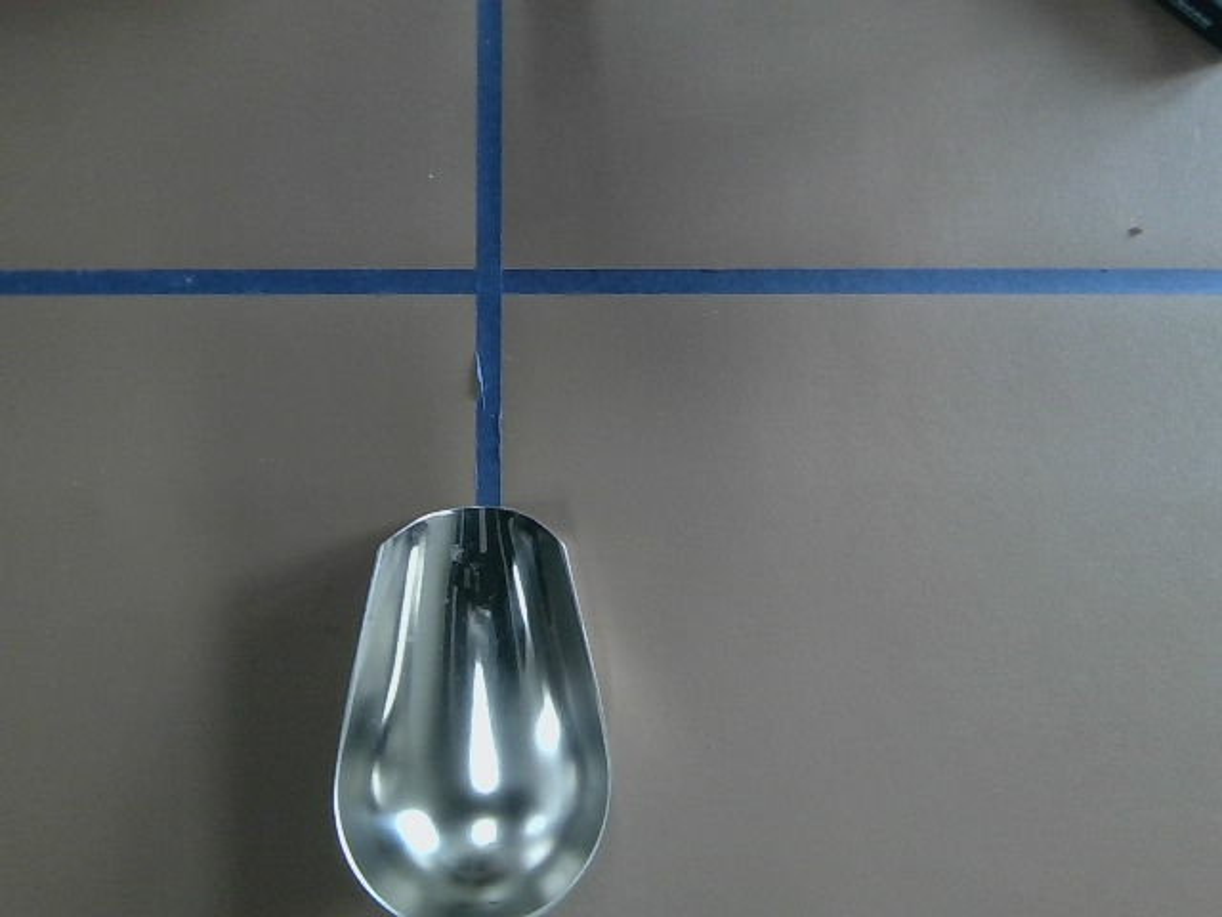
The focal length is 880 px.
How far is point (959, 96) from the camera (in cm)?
35.3
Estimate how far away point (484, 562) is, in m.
0.339
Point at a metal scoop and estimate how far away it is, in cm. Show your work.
Position in the image: (472, 772)
Endpoints: (346, 711), (600, 711)
Size in the image = 600 − 346 = 254 px
Physical size ≈ 9.3 cm
Distance = focal length × physical size ÷ size in the image = 880 × 9.3 ÷ 254 = 32.2 cm
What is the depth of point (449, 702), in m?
0.327
